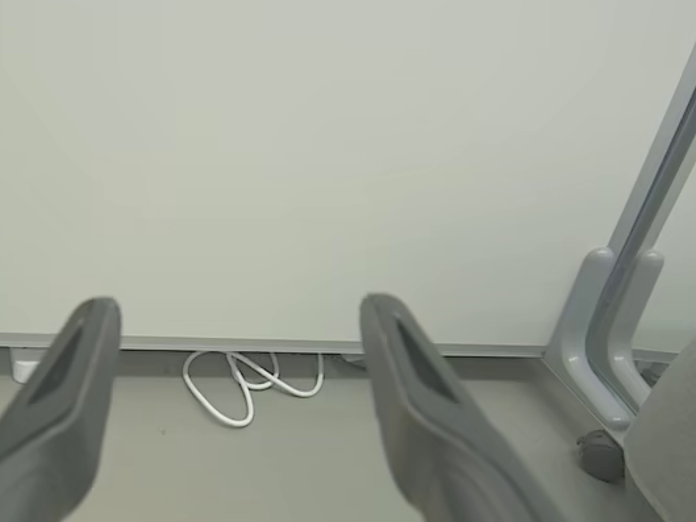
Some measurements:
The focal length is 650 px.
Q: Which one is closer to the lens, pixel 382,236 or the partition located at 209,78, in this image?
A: partition located at 209,78
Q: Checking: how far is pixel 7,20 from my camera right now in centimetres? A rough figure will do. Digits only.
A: 58
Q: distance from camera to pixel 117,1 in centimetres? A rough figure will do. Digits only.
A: 60
